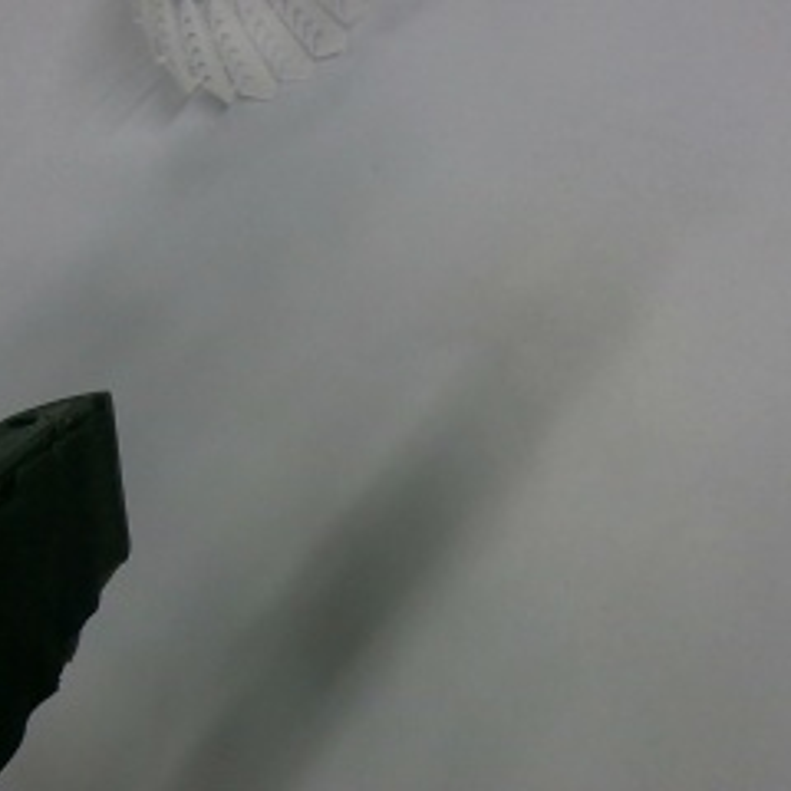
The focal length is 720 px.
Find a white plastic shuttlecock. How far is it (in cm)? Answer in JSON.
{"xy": [232, 44], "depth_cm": 19.5}
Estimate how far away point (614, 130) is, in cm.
20.3
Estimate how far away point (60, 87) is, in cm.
18.9
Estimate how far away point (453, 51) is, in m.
0.201
